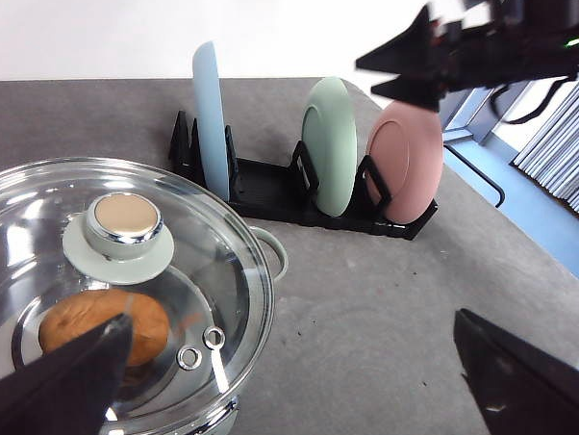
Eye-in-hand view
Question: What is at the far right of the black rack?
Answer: It is a pink plate standing upright.

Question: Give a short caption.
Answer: A pot with a glass lid sits on a grey table near three colored plates in a black rack.

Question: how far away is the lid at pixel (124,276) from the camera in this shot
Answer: 0.288 meters

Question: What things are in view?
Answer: Lidded pot, brown food item, three plates, black rack, robot gripper

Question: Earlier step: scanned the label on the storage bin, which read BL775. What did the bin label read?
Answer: The bin label read BL775.

